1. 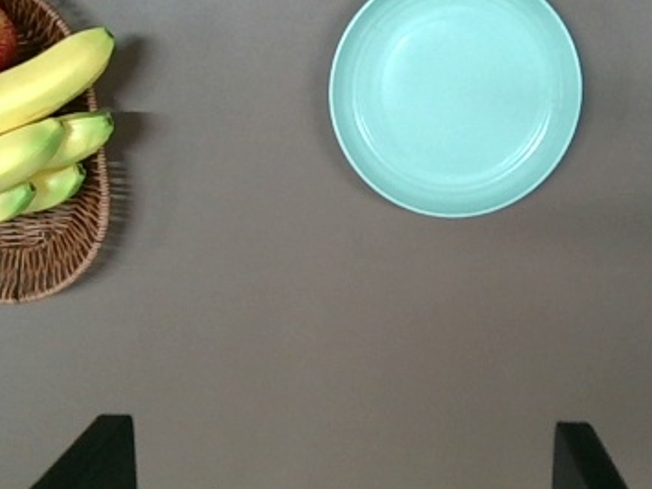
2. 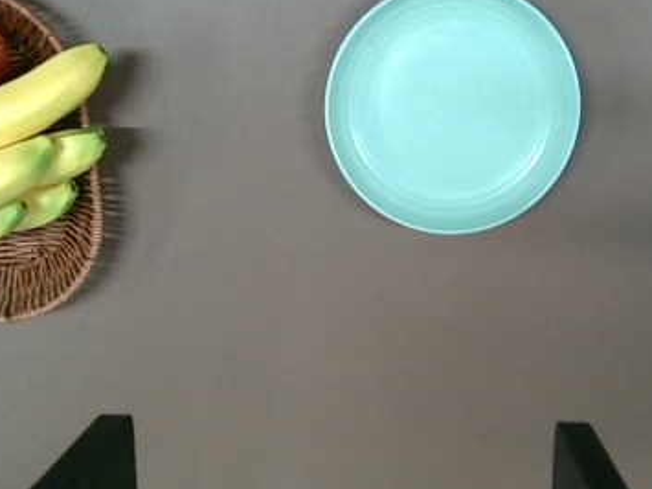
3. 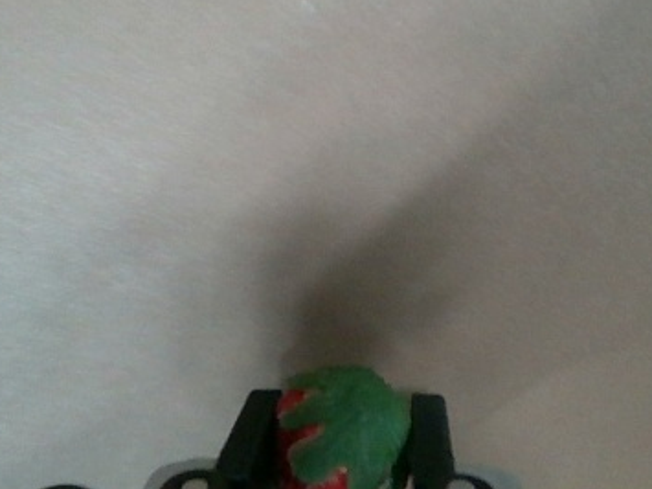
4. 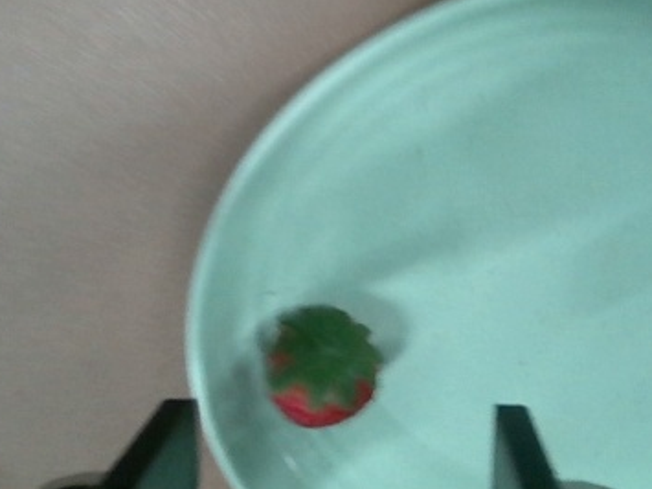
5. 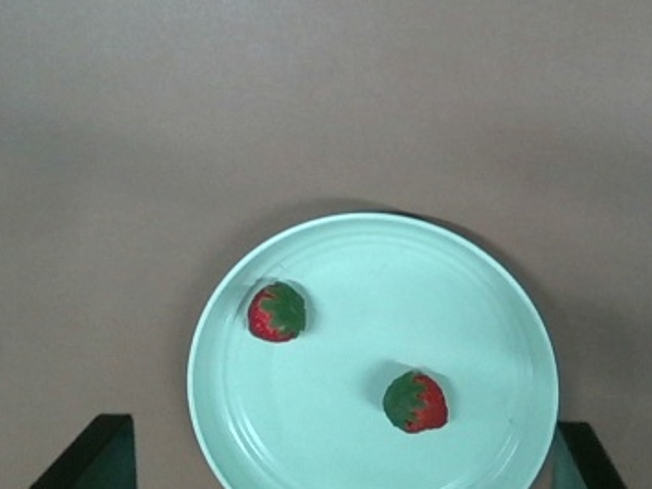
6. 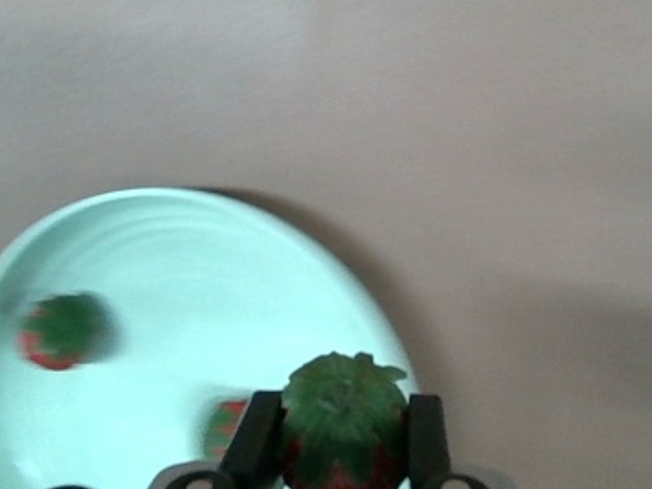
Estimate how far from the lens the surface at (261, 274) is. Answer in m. 0.290 m
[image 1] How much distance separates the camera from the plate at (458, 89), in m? 0.562 m
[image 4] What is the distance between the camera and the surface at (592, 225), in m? 0.181 m
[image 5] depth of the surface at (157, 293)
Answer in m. 0.415 m
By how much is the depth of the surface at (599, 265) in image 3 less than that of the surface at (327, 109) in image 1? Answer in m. 0.432 m
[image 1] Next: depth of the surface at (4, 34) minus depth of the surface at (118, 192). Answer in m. -0.082 m
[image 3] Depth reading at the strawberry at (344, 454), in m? 0.135 m
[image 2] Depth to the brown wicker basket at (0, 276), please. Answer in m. 0.644 m
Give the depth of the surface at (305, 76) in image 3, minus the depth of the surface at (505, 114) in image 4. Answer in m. -0.023 m
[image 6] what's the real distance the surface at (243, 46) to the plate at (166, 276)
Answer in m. 0.100 m
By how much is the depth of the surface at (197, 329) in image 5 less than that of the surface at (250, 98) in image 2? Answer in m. 0.193 m
